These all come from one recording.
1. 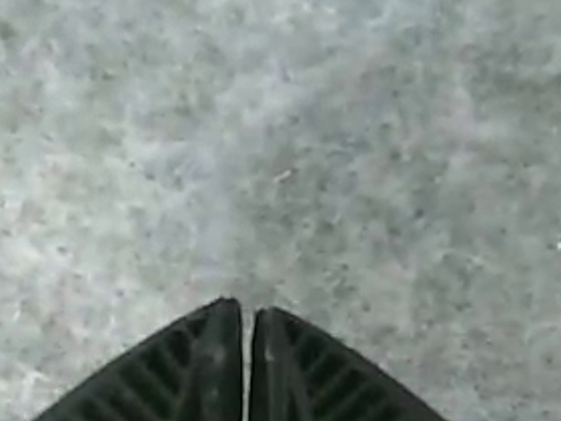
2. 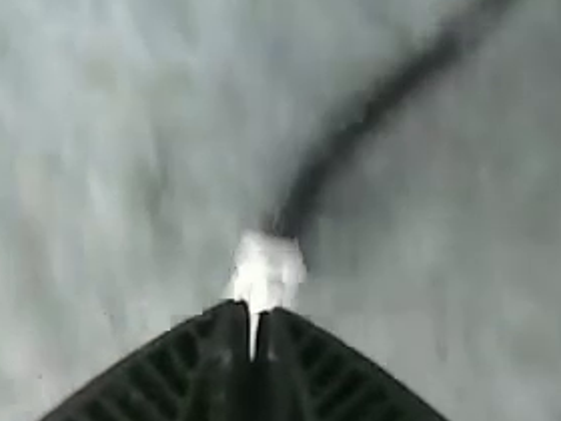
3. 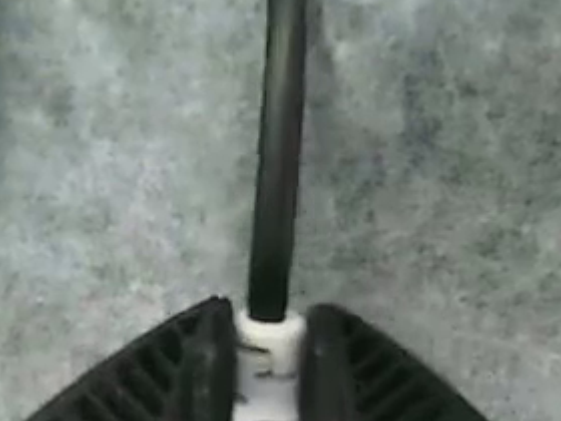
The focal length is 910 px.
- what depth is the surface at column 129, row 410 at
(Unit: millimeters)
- Approximately 105 mm.
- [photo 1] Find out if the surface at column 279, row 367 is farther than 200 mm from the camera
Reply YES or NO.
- NO.
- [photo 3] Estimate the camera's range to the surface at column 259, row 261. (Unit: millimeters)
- Approximately 125 mm.
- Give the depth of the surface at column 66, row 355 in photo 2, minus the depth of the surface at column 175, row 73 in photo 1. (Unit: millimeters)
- 29 mm.
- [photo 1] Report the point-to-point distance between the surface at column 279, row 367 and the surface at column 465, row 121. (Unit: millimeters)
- Approximately 43 mm.
